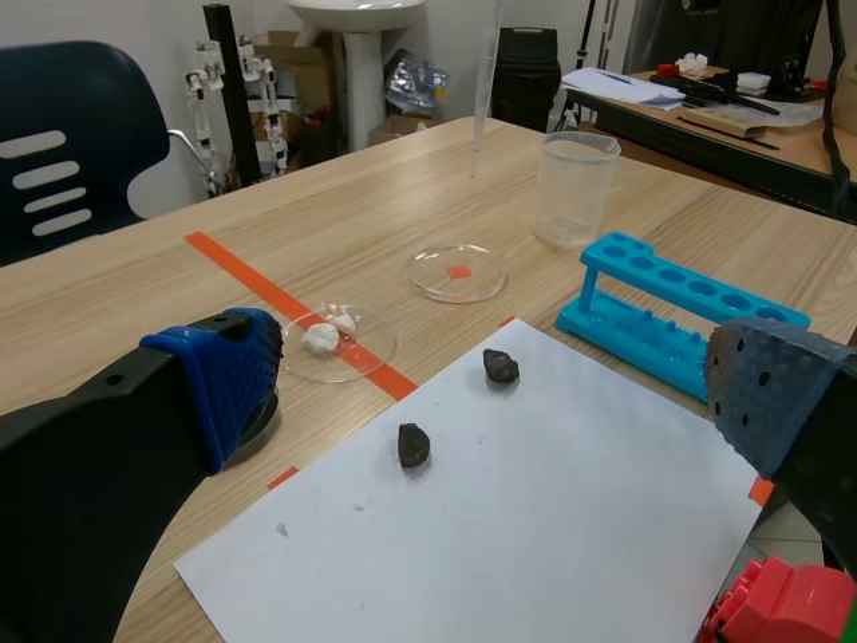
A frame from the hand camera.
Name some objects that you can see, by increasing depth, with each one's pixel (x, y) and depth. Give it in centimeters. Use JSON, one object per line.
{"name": "red plastic part", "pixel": [773, 600], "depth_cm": 22.8}
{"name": "white paper sheet", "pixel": [529, 490], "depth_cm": 31.3}
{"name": "black rock", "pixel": [413, 444], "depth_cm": 32.1}
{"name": "black rock", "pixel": [500, 366], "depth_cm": 37.5}
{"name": "blue test tube rack", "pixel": [675, 355], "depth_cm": 39.5}
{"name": "white crumpled piece", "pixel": [322, 339], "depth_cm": 40.0}
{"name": "clear petri dish", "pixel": [374, 344], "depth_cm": 41.4}
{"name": "clear petri dish", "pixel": [451, 273], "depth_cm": 49.8}
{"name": "clear plastic beaker", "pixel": [576, 172], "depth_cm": 49.9}
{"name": "red plastic part", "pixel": [459, 271], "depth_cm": 50.3}
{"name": "cardboard box", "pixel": [729, 123], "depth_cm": 82.0}
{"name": "dark blue chair", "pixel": [79, 121], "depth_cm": 93.4}
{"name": "white crumpled piece", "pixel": [694, 64], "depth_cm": 101.1}
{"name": "white paper sheet", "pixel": [604, 83], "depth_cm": 105.9}
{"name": "cardboard box", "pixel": [314, 67], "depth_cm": 206.2}
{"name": "silver plastic bag", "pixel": [413, 85], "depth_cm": 223.8}

